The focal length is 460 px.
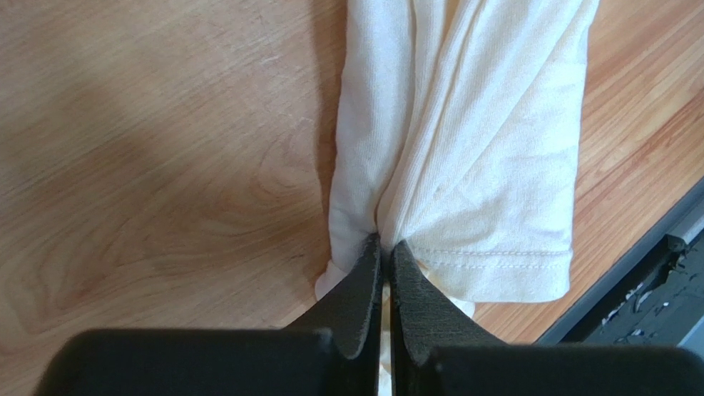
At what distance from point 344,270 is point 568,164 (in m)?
0.089

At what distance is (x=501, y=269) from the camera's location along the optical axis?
0.161 meters

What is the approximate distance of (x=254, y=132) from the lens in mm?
122

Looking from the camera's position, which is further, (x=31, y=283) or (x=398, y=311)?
(x=31, y=283)

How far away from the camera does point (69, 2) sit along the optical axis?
0.093 metres

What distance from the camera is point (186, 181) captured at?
0.388ft

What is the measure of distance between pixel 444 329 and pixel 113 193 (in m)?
0.081

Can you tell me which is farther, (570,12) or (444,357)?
(570,12)

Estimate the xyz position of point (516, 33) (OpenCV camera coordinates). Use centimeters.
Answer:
(5.0, -5.0, 13.5)

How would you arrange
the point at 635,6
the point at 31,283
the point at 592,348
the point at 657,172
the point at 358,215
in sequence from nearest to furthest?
1. the point at 592,348
2. the point at 31,283
3. the point at 358,215
4. the point at 635,6
5. the point at 657,172

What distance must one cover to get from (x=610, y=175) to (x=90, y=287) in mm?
218

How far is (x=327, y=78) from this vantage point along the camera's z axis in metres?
0.126

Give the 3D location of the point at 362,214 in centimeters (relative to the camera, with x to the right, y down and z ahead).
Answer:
(0.3, 0.5, 14.0)

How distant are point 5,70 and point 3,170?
0.020 meters

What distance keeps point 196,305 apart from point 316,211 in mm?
42

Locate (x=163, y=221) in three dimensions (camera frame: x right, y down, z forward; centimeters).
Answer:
(-4.7, 0.6, 11.9)

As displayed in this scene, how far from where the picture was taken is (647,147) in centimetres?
22.5

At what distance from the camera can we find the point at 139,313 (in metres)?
0.126

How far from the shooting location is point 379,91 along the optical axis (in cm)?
12.8

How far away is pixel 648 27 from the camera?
18.8 cm

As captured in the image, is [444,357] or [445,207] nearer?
[444,357]

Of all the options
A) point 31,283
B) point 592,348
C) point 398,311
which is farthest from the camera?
point 31,283

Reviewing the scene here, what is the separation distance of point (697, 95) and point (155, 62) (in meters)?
0.263
